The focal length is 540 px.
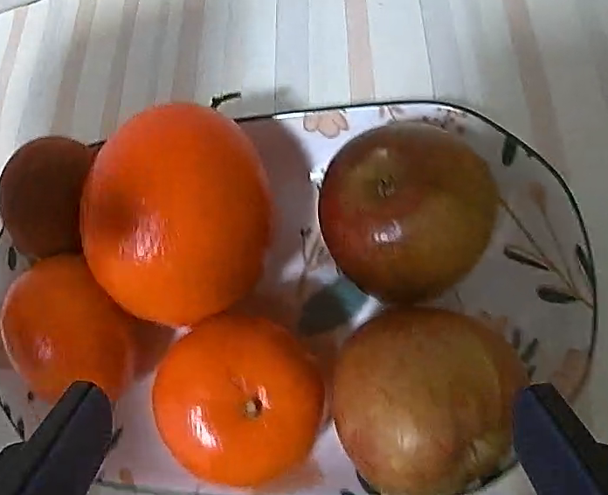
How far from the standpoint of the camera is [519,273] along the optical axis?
20.8 cm

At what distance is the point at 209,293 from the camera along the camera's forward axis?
18.8 cm

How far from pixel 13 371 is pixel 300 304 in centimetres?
14.8

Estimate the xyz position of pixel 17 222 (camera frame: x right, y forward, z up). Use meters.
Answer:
(-0.123, 0.210, 0.010)

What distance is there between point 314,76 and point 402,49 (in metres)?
0.047

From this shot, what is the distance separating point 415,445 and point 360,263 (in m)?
0.063

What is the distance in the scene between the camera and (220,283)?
0.189m

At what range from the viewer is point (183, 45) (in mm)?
289

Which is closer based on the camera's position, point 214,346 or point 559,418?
point 559,418

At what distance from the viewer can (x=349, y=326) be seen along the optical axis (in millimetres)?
222

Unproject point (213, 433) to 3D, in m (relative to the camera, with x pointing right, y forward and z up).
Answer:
(-0.030, 0.172, -0.062)

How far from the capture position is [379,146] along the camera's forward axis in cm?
17.8

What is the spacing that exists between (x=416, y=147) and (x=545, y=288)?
80 mm

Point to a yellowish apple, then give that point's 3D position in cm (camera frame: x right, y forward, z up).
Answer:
(419, 402), at (3.3, 14.9, -4.5)

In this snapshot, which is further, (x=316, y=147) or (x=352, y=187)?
(x=316, y=147)

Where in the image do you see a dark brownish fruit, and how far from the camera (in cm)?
(44,197), 20.9 cm

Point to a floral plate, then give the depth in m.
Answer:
[568,205], 0.193 m

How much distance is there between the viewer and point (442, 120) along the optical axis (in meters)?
0.216

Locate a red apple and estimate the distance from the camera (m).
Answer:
[406, 210], 0.171 m

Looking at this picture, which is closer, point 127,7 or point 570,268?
point 570,268

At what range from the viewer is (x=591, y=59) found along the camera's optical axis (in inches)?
9.23
